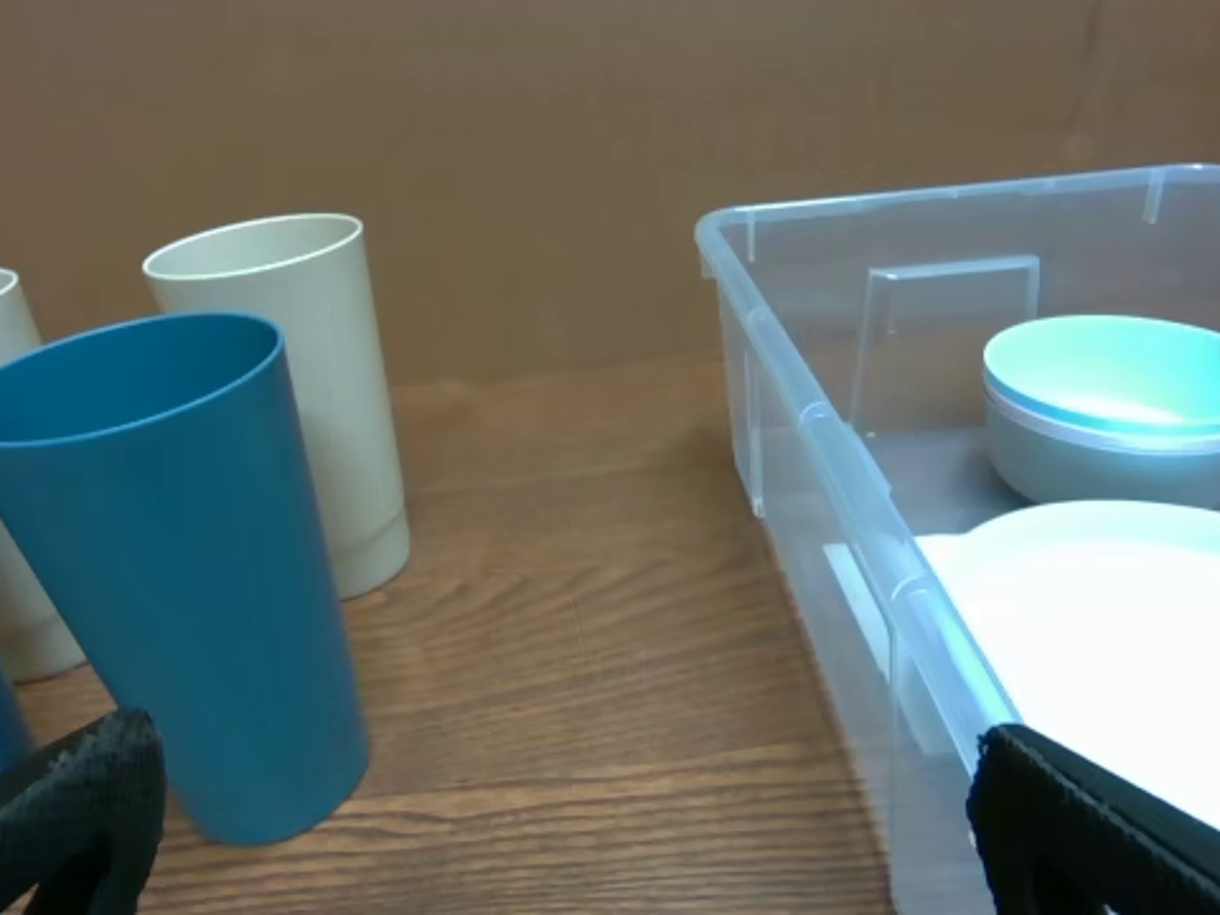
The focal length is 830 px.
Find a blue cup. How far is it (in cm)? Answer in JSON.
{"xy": [123, 433], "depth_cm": 19.9}
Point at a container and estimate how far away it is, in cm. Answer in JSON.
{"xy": [873, 283], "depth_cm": 43.5}
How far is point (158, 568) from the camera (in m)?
0.220
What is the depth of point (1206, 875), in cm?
6.2
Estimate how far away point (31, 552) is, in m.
0.222
